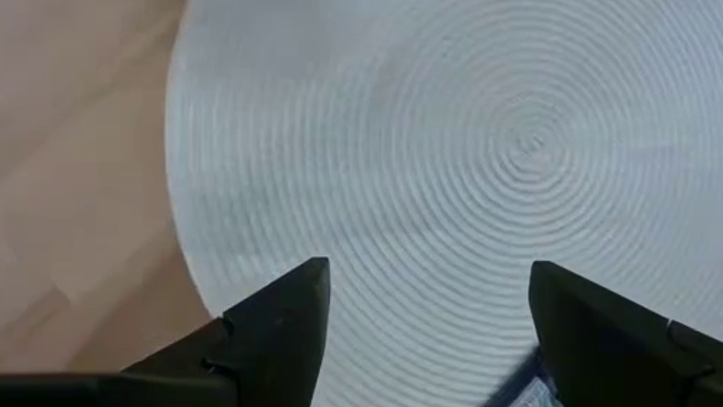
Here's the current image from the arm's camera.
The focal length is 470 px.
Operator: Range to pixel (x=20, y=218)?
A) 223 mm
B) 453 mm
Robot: A
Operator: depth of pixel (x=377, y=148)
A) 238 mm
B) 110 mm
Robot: A
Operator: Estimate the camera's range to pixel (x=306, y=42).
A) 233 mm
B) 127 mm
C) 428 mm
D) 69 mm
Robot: A
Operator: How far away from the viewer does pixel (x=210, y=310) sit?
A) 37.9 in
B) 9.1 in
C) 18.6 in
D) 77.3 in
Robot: B
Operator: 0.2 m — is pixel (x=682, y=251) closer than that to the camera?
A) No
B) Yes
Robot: A
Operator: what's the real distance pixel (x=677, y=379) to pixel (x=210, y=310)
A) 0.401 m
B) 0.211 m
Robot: B
